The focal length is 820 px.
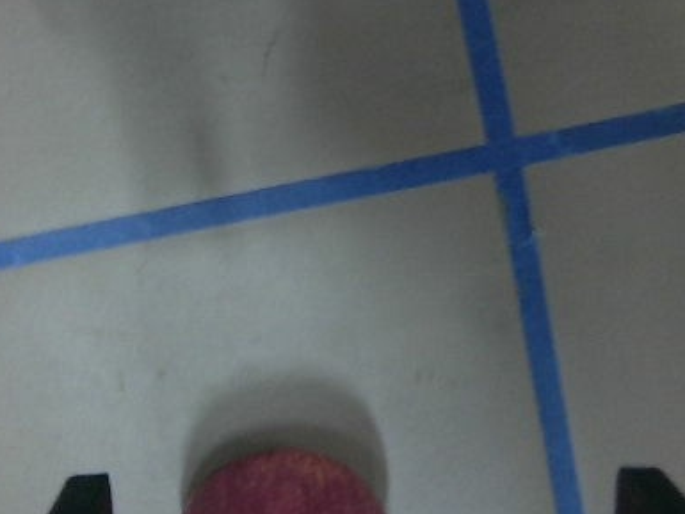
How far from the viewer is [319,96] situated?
0.27 metres

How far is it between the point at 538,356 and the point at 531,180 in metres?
0.06

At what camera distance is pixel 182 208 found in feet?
0.90

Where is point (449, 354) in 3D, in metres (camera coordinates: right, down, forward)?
(0.037, 0.034, 0.295)

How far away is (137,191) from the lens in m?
0.27

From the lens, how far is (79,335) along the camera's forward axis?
0.926 ft

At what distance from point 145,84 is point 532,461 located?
7.49 inches

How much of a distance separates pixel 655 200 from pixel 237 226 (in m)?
0.14

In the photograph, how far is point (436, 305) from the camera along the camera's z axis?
290mm

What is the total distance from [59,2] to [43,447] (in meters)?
0.15

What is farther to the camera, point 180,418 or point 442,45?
point 180,418

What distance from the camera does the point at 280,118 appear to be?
0.890ft

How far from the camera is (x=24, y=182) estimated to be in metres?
0.27

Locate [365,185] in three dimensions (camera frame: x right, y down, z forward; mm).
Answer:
(8, -24, 279)

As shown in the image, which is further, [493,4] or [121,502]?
[121,502]

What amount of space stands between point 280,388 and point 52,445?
0.08 metres

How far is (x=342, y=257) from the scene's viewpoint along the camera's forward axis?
28.4 centimetres

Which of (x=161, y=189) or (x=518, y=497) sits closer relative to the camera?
(x=161, y=189)

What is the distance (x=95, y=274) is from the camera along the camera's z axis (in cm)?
27.8

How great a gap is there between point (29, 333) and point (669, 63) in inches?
9.24

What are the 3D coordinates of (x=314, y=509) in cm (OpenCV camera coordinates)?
(-0.9, 7.9, 26.7)
